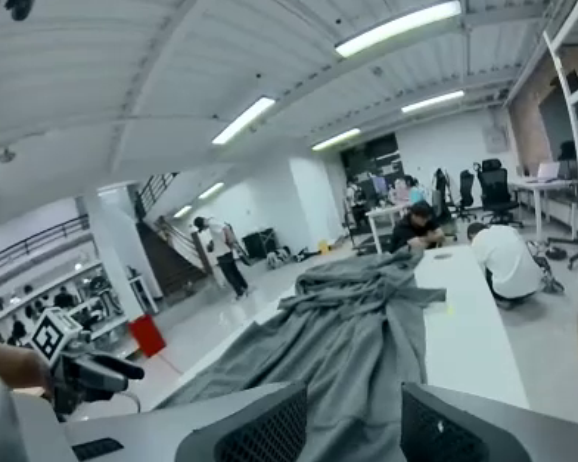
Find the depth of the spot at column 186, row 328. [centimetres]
330.6 centimetres

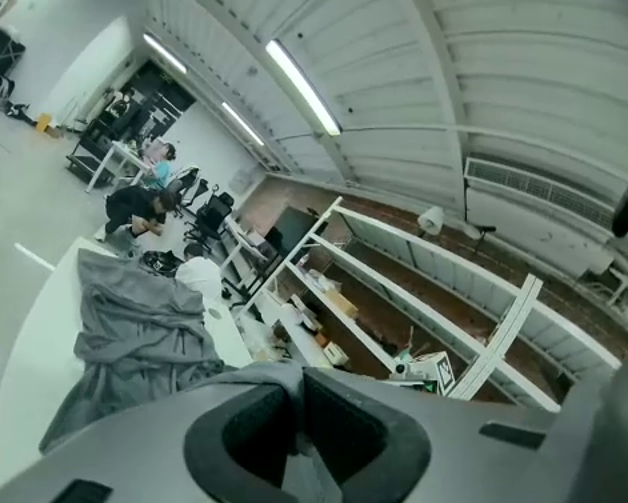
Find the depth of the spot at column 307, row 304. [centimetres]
223.3 centimetres

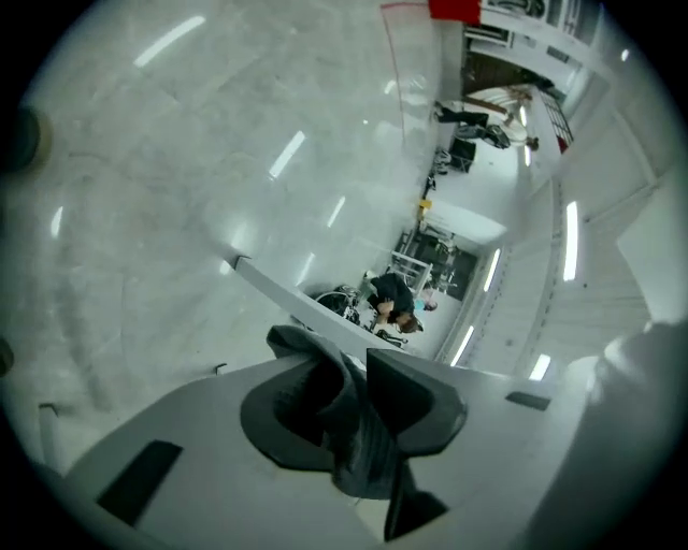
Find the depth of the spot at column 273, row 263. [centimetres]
69.5 centimetres

